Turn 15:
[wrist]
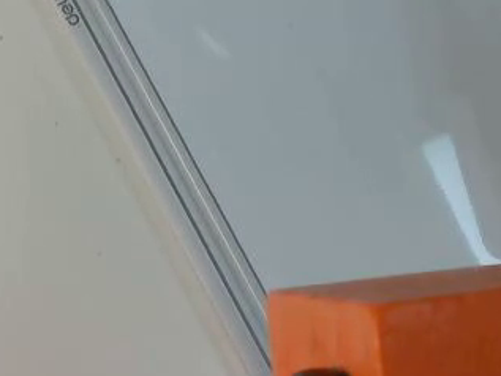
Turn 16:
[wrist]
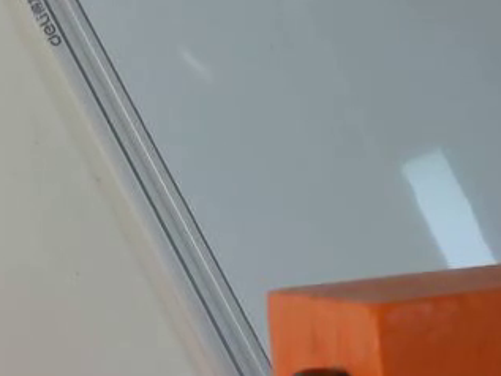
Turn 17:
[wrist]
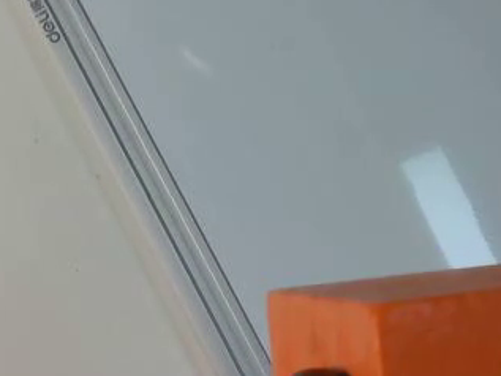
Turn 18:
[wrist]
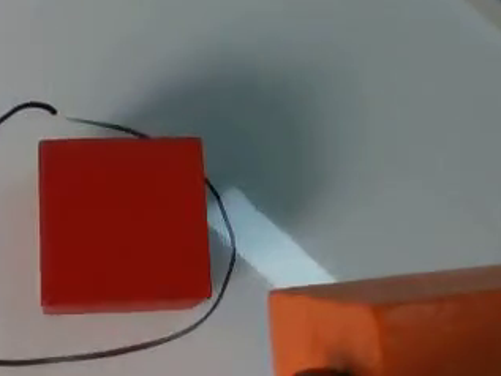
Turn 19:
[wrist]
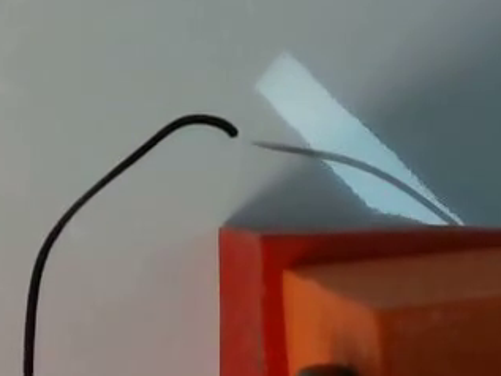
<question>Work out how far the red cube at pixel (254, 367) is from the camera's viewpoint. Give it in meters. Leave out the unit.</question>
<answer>0.171</answer>
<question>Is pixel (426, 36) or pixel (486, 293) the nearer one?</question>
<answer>pixel (486, 293)</answer>
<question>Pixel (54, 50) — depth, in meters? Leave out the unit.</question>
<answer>0.206</answer>
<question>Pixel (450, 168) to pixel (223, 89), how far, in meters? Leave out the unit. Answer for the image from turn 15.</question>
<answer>0.086</answer>
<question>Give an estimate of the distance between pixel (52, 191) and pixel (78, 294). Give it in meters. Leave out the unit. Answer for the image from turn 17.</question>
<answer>0.037</answer>
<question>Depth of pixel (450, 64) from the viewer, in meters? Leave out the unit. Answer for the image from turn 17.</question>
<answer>0.363</answer>
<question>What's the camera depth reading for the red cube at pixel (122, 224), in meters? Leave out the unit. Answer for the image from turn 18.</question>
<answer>0.274</answer>
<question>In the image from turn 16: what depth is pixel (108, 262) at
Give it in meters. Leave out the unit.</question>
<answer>0.334</answer>
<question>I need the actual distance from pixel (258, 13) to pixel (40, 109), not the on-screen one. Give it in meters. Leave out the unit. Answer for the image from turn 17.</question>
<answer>0.087</answer>
